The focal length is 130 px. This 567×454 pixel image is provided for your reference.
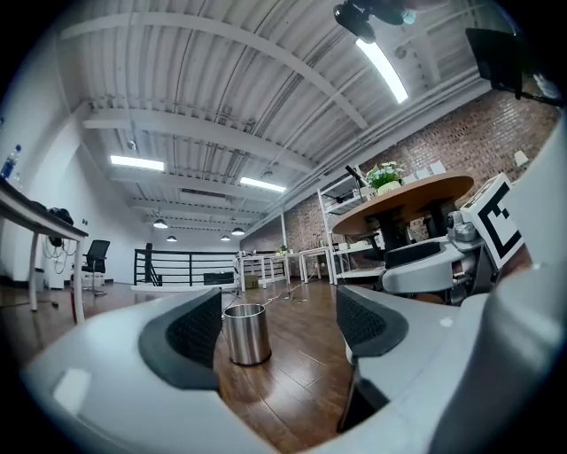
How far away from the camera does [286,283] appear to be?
3.270 m

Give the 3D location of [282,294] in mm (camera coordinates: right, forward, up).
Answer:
(-15, 1986, -1134)

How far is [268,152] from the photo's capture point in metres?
2.506

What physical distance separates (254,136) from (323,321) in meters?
3.072

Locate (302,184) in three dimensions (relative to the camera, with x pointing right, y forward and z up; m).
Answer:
(0.551, 3.689, 1.104)

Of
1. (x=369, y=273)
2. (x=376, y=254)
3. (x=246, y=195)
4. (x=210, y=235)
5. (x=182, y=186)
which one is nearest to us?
(x=376, y=254)

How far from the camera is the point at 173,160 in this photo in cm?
245.4

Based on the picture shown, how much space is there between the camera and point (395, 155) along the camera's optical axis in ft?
6.471

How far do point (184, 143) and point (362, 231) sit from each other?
3.386 m

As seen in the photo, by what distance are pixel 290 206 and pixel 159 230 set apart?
217.50 inches

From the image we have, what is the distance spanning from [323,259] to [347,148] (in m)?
2.727

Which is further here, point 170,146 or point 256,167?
point 256,167

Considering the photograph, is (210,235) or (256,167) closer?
(256,167)

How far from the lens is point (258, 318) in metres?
0.595

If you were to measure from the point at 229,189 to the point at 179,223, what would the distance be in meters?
3.317

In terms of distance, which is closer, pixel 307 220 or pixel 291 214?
pixel 307 220

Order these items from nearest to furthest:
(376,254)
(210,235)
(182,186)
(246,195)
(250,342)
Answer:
(250,342)
(376,254)
(182,186)
(246,195)
(210,235)

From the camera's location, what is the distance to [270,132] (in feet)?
7.835

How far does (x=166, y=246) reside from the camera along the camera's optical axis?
14.997ft

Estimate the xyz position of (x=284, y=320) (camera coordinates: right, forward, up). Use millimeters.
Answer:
(16, 1079, -894)

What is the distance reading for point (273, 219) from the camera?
5598mm

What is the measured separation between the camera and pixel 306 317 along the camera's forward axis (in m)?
1.081

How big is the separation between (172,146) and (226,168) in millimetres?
1386
